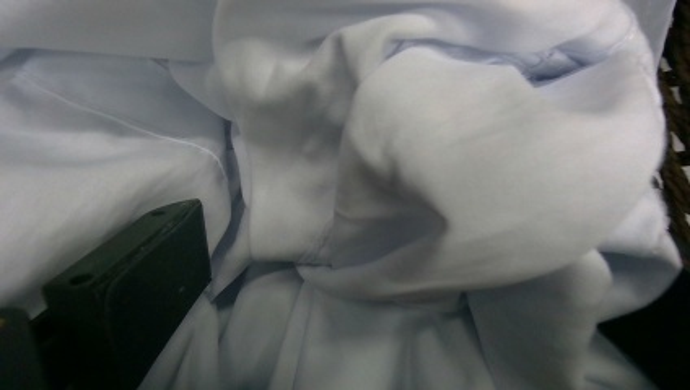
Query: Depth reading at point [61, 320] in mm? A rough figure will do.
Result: 54 mm
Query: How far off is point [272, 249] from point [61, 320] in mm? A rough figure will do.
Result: 44 mm
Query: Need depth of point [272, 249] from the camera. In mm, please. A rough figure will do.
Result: 89 mm
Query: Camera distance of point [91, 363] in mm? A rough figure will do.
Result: 56 mm
